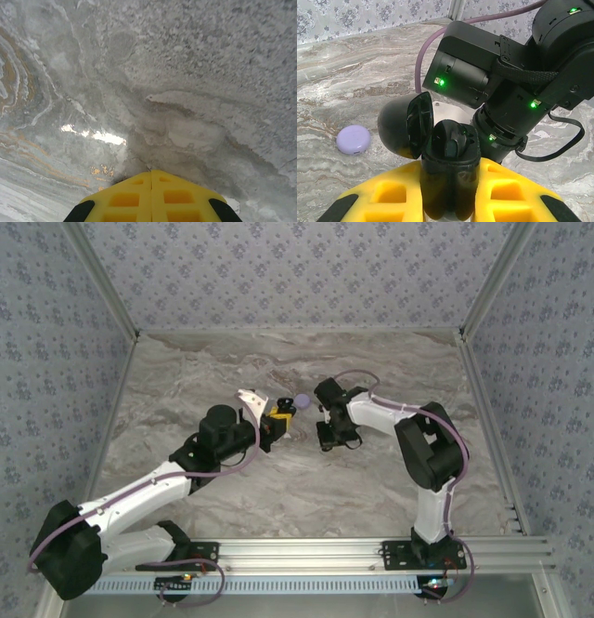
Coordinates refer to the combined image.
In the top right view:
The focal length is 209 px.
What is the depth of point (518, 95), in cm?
18.9
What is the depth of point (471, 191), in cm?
6.7
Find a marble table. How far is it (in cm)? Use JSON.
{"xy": [320, 89], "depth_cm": 39.5}
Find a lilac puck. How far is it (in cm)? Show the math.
Position in the image: (353, 139)
Endpoints: (353, 124), (353, 155)
Size in the image = 155 - 124 = 31 px
Real size ~ 4.9 cm
Distance = focal length * real size / size in the image = 209 * 4.9 / 31 = 33.0 cm
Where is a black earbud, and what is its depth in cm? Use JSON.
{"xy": [450, 138], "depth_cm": 6.8}
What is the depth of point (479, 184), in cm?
6.9
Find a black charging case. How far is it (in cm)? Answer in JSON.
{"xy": [456, 153], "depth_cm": 6.7}
